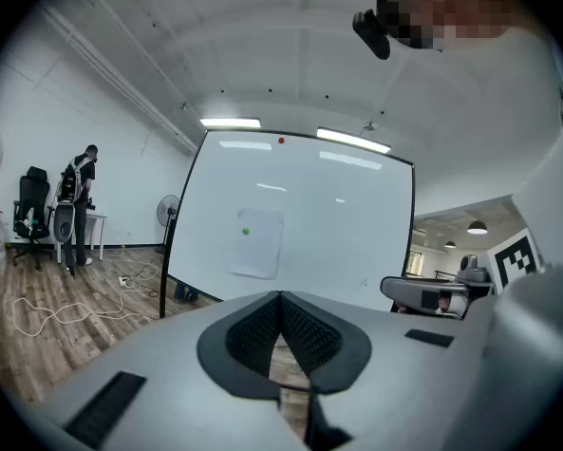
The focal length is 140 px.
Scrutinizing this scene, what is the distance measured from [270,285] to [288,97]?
128.43 inches

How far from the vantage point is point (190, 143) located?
10.113 feet

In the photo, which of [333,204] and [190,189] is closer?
[333,204]

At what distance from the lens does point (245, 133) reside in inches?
26.77

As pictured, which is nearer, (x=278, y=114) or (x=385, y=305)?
(x=385, y=305)

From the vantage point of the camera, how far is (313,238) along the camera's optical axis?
23.34 inches

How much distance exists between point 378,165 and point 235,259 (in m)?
0.81

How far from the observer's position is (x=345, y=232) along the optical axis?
0.58 m

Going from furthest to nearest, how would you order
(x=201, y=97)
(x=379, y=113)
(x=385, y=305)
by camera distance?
(x=201, y=97) > (x=379, y=113) > (x=385, y=305)

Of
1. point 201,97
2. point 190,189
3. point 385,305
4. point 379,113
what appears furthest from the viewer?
point 201,97

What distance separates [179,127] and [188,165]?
115.0 centimetres

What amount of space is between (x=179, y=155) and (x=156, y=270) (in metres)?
2.98

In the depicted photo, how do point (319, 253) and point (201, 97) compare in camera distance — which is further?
point (201, 97)

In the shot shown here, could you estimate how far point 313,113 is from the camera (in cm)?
250.6

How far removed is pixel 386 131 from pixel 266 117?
9.062ft

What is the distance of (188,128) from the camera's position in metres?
2.94

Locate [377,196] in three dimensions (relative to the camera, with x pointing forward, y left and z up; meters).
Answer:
(0.576, -0.440, 0.133)

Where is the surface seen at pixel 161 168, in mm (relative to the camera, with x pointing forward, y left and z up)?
(2758, 2918, 1363)

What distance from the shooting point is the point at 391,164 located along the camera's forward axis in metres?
0.58

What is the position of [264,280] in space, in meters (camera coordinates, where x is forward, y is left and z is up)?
(0.603, 0.075, -0.241)

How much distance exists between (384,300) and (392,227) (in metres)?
0.34

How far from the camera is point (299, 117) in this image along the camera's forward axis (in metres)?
2.69

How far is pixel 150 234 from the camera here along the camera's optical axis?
2.76 metres
